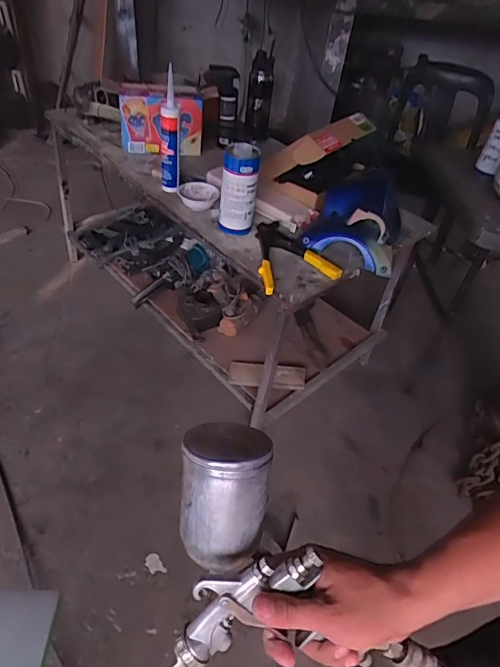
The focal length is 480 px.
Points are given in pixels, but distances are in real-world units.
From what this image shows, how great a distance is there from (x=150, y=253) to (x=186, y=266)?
19.5 centimetres

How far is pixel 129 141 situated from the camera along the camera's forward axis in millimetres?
1426

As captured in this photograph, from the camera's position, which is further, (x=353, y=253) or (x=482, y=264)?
(x=482, y=264)

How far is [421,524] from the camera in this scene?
128.2 centimetres

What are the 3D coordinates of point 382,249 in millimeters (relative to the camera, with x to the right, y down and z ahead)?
(324, -205, 1170)

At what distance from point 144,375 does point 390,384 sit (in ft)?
2.776

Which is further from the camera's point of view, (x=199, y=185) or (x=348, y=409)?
(x=348, y=409)

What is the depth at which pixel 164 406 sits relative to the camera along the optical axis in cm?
156.5

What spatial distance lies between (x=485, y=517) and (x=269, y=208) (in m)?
1.001

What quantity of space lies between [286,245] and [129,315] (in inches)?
28.75

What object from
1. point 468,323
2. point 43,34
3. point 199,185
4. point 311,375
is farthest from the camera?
point 43,34

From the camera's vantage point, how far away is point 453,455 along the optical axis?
5.046 ft

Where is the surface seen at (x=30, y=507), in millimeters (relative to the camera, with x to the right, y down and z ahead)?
(-566, 448, 1232)

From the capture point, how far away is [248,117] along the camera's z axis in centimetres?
151.6

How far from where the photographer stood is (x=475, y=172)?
1.482 m

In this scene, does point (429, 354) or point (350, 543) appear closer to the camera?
point (350, 543)

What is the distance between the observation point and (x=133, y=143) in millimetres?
1435

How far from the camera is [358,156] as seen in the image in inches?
53.50

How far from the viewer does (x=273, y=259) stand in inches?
44.99

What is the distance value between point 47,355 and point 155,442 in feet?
1.644

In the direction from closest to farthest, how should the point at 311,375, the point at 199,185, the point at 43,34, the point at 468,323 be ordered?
the point at 199,185 < the point at 311,375 < the point at 468,323 < the point at 43,34

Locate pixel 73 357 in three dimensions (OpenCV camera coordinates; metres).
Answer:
(-0.590, 0.080, 1.599)

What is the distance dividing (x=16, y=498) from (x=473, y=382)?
1.483 metres
